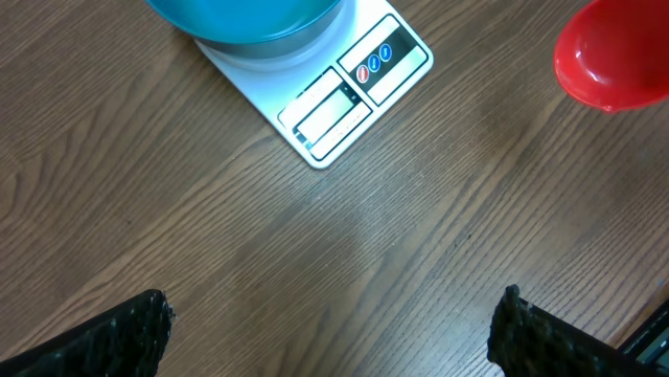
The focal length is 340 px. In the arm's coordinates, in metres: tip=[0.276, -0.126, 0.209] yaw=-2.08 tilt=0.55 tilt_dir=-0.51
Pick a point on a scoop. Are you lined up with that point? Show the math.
Scoop: pixel (613, 58)
Going straight down, the gripper lands at: (332, 248)
Error right in the image: about 0.158 m
Error up in the image: about 0.120 m
Image right, in the arm's axes = (cos(yaw), sin(yaw)) = (cos(-2.08), sin(-2.08)) = (-0.487, -0.873)
Image up, in the arm's axes = (-sin(yaw), cos(yaw)) = (0.873, -0.487)
Move = error right * image right + error up * image up = 0.158 * (-0.487, -0.873) + 0.120 * (0.873, -0.487) = (0.028, -0.196) m
New position = tip + move = (0.276, -0.126) + (0.028, -0.196) = (0.304, -0.322) m
Distance to move = sqrt(0.028^2 + (-0.196)^2) = 0.198 m
Lined up (within 0.02 m)? 0.198 >= 0.02, so no
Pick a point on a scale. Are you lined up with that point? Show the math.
Scale: pixel (355, 94)
Going straight down, the gripper lands at: (332, 248)
Error right in the image: about 0.018 m
Error up in the image: about 0.137 m
Image right, in the arm's axes = (cos(yaw), sin(yaw)) = (cos(-2.08), sin(-2.08)) = (-0.487, -0.873)
Image up, in the arm's axes = (-sin(yaw), cos(yaw)) = (0.873, -0.487)
Move = error right * image right + error up * image up = 0.018 * (-0.487, -0.873) + 0.137 * (0.873, -0.487) = (0.111, -0.082) m
New position = tip + move = (0.276, -0.126) + (0.111, -0.082) = (0.387, -0.208) m
Distance to move = sqrt(0.111^2 + (-0.082)^2) = 0.138 m
Lined up (within 0.02 m)? 0.138 >= 0.02, so no
